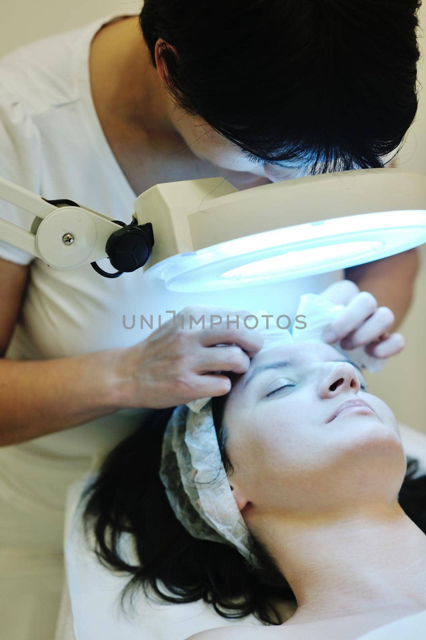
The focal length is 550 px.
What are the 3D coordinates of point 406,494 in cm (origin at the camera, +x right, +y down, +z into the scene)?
(45, 41, 129)

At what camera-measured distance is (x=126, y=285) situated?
43.8 inches

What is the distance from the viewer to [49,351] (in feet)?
3.81

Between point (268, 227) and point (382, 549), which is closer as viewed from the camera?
point (268, 227)

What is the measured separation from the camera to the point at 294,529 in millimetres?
985

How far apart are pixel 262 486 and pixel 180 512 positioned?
10.1 inches

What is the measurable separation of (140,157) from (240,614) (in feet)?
2.91

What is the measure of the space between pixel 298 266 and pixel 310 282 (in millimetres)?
669

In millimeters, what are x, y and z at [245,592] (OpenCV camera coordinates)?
(67, 554, 1124)

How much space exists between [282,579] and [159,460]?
14.8 inches

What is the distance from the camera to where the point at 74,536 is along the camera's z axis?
3.93 ft

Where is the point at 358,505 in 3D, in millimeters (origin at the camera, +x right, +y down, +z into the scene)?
(250, 319, 948)

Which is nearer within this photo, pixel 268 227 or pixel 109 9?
pixel 268 227

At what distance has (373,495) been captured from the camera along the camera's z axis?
0.95 metres

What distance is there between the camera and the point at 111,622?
103 centimetres

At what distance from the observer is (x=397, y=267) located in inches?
56.1

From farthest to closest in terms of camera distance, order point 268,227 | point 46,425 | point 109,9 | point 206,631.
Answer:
point 109,9 → point 46,425 → point 206,631 → point 268,227

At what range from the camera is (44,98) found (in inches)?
38.5

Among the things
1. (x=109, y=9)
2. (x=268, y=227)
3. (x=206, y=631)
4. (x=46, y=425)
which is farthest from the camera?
(x=109, y=9)

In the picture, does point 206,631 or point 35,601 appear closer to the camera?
point 206,631

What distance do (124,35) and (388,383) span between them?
4.31 ft

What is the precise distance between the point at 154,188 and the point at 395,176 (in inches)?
9.8

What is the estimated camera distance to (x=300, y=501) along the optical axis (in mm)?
957
